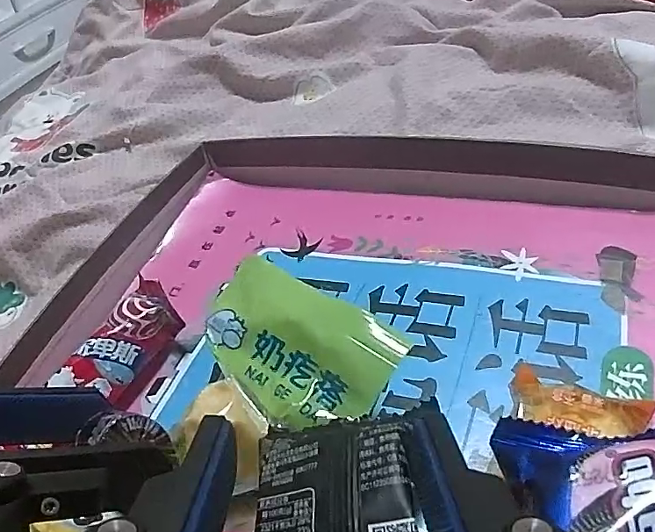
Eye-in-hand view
Find which of point (x=533, y=403) and point (x=370, y=164) lies farther from the camera.
Answer: point (x=370, y=164)
What's the range from the camera to point (x=457, y=258) in mm?
Answer: about 227 millimeters
Point (x=232, y=313) vs point (x=176, y=254): is the first one nearer the camera?
Answer: yep
Depth estimate for point (x=568, y=319), please. Report lengths in mm.
Answer: about 188 millimeters
Tell me how far into the scene point (x=250, y=375) sits, measured from the camera. Report lengths in mm.
Answer: about 173 millimeters
